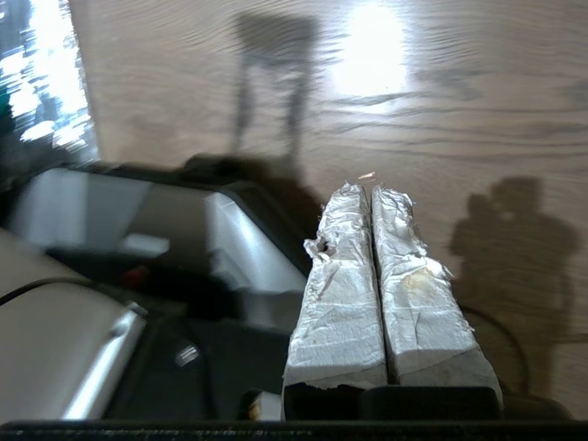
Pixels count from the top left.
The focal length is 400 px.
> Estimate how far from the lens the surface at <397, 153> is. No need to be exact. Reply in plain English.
About 590mm.
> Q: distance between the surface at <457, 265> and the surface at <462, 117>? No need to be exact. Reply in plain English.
Approximately 228mm.
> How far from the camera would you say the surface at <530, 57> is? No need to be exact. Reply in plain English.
That's 502mm.
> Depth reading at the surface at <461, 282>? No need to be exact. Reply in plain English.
Its depth is about 608mm.
